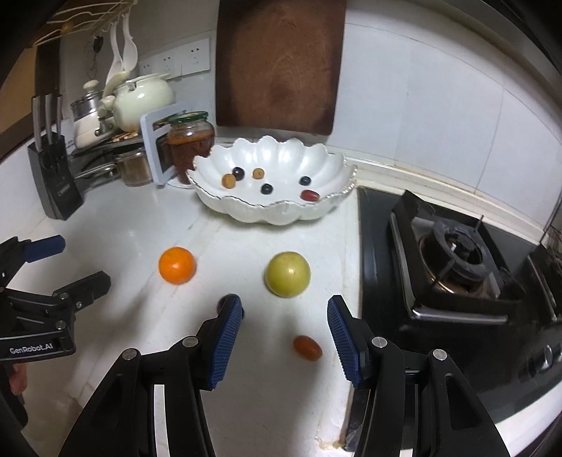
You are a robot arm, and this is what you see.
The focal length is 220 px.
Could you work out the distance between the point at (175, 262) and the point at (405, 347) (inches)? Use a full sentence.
The direct distance between the point at (175, 262) and the point at (405, 347) works out to 10.4 in.
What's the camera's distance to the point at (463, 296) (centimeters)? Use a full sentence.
Measured from the camera, the point at (463, 296) is 16.9 cm away.
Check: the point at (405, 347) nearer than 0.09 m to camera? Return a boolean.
False
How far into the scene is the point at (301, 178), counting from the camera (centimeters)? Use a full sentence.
The depth of the point at (301, 178) is 40.1 cm.
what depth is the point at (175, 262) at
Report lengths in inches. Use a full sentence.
Measured from the camera, the point at (175, 262) is 8.6 in away.
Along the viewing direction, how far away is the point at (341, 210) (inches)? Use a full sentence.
The point at (341, 210) is at a depth of 14.3 in.
